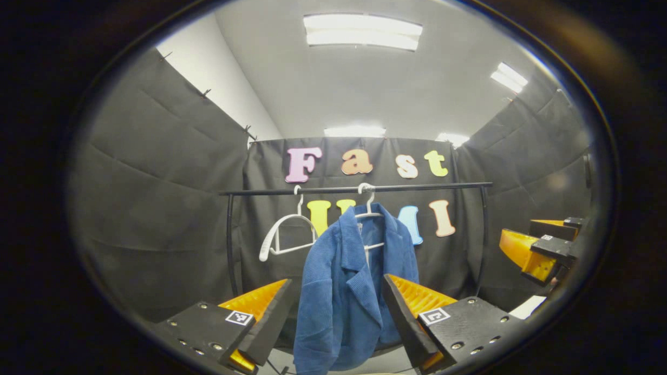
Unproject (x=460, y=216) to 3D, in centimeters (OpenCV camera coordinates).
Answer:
(92.1, 23.7, 99.5)

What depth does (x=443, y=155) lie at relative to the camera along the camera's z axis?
3.890 feet

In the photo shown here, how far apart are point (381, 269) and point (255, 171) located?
1195 millimetres

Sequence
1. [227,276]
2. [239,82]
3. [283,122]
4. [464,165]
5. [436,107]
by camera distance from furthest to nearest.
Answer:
[283,122] → [436,107] → [239,82] → [464,165] → [227,276]

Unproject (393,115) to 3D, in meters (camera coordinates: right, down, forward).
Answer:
(0.984, -1.361, 2.522)

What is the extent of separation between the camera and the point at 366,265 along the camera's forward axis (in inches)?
13.43

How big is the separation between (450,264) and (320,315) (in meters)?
1.140

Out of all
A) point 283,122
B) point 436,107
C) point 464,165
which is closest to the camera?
point 464,165

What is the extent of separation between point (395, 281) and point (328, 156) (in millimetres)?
1258

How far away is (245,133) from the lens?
1.337 meters

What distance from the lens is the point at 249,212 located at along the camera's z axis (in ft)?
3.637

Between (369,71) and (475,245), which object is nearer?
(475,245)

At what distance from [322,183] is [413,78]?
2025 millimetres

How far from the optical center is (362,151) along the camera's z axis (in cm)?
133.2

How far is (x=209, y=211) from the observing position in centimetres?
85.4

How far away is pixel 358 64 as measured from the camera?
163.4 centimetres

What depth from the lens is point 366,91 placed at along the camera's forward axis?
2.109 m

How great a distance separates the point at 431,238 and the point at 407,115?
2335 mm

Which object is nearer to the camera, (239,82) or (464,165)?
(464,165)

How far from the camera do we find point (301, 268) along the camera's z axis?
0.988 m

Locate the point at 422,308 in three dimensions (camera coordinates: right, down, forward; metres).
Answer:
(0.058, 0.091, 0.075)

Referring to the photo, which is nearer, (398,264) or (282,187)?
(398,264)

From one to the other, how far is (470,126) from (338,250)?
10.652ft
